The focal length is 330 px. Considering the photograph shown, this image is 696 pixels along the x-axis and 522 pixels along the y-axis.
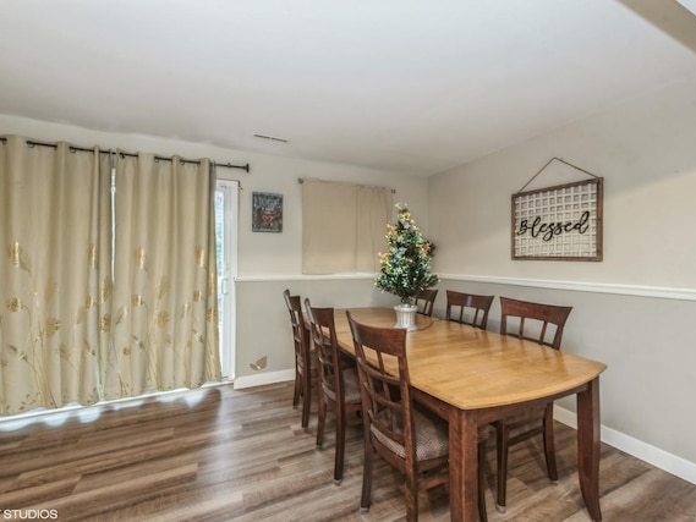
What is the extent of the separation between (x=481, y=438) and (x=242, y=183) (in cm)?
285

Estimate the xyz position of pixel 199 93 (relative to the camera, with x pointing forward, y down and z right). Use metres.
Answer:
(2.09, -1.06, -0.93)

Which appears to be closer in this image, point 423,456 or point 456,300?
point 423,456

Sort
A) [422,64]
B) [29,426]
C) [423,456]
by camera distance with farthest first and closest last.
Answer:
1. [29,426]
2. [422,64]
3. [423,456]

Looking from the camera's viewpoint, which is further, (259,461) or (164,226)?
(164,226)

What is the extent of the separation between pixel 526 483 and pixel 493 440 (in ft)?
1.61

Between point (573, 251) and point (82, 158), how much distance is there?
3.86 metres

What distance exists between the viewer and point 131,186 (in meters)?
2.73

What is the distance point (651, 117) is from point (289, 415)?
325cm

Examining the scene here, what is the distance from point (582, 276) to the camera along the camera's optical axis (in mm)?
2394

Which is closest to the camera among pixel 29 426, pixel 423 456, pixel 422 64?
pixel 423 456

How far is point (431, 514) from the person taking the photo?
1.60 m

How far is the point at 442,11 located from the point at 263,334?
9.51ft

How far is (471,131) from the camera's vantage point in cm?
266

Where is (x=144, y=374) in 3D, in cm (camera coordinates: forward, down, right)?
(279, 96, -171)

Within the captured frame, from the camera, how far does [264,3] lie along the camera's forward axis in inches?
52.7

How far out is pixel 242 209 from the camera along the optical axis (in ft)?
10.5

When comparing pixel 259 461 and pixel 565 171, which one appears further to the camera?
pixel 565 171

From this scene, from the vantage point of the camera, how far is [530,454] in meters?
2.10

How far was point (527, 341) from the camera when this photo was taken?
200 cm

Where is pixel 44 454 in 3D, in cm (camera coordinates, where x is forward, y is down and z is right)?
(213, 124, -194)

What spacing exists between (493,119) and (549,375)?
6.10ft

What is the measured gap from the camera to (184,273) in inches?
114
